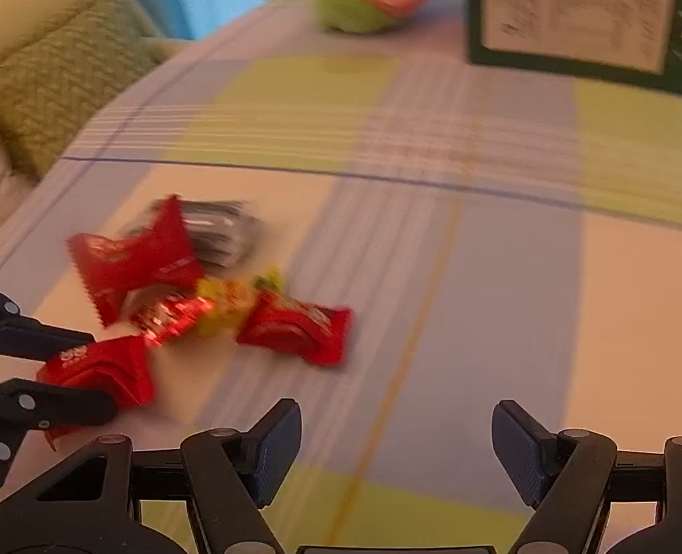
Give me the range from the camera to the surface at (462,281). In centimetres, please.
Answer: 23.3 centimeters
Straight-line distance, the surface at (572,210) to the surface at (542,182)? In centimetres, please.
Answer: 2.9 centimeters
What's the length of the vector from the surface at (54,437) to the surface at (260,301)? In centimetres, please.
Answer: 11.6 centimeters
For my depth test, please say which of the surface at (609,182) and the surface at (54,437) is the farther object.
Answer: the surface at (609,182)
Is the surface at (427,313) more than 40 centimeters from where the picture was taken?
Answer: nope
